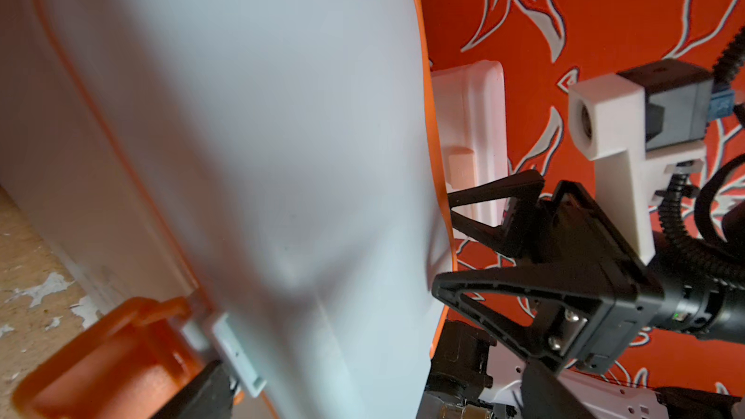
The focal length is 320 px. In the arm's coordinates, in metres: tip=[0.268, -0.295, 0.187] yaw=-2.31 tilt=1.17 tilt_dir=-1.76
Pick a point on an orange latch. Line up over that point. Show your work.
Orange latch: at (94, 387)
Spot straight below the gripper: (322, 361)
Gap right in the image ≈ -0.046 m
Gap up in the image ≈ 0.004 m
Image right, in the arm's axes = (cos(yaw), sin(yaw)) = (cos(-2.31), sin(-2.31)) = (-0.674, -0.739)
Image up, in the arm's axes = (-sin(yaw), cos(yaw)) = (0.739, -0.674)
Move = gap right × image right + gap up × image up = -0.046 × (-0.674, -0.739) + 0.004 × (0.739, -0.674) = (0.034, 0.031) m
Target = tip + move = (0.268, -0.295) + (0.034, 0.031) = (0.302, -0.264) m
Length of the move = √(0.034² + 0.031²) = 0.046 m
Lined up already (within 0.02 m)? 0.046 ≥ 0.02, so no
